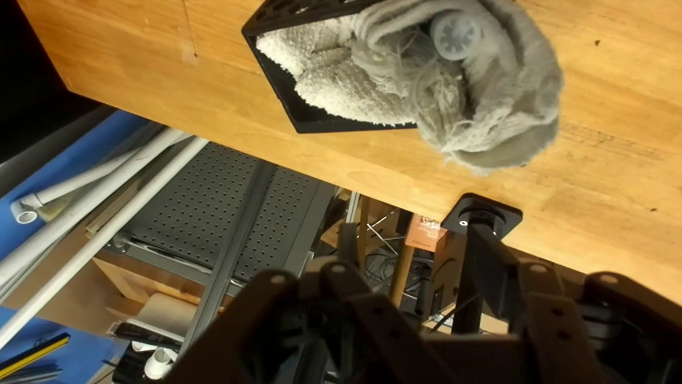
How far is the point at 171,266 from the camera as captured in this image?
102.6 cm

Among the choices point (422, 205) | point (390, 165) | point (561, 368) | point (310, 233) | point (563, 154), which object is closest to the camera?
point (561, 368)

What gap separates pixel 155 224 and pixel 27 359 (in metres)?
0.816

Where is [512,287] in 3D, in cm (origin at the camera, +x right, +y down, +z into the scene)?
(5.5, 3.0, 12.6)

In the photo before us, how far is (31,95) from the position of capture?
0.651 metres

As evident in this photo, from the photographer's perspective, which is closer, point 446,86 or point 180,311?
point 446,86

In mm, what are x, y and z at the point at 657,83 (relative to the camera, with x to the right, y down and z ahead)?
(245, -86, 305)

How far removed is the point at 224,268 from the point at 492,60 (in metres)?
0.921

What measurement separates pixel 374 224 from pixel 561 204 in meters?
1.519

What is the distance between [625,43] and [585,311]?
267 millimetres

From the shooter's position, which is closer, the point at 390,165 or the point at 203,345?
the point at 203,345

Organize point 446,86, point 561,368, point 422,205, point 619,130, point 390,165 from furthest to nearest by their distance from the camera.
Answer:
point 422,205 → point 390,165 → point 619,130 → point 446,86 → point 561,368

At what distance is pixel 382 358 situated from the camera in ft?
0.258

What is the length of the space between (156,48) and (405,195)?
35.0cm

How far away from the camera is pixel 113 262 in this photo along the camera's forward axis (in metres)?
1.035

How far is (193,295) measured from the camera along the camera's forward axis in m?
1.029

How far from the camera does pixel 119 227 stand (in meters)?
1.024

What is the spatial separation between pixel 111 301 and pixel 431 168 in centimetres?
133.4

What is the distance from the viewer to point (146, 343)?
101.7 centimetres

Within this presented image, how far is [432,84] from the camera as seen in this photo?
0.178 meters

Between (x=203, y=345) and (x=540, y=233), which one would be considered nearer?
(x=203, y=345)

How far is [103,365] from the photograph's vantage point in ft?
5.583

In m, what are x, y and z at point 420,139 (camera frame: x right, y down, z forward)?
(0.085, -0.060, 0.432)
